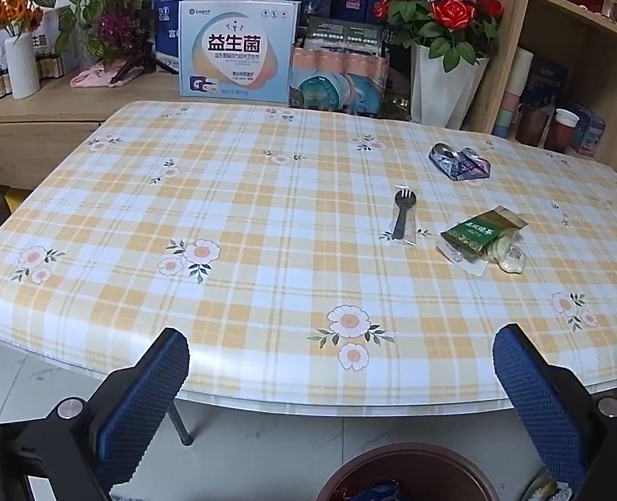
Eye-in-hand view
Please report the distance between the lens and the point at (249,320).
It's roughly 34.1 cm from the lens.
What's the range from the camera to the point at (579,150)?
82.2 cm, roughly.
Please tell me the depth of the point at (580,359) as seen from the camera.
Somewhere near 32.0 cm.
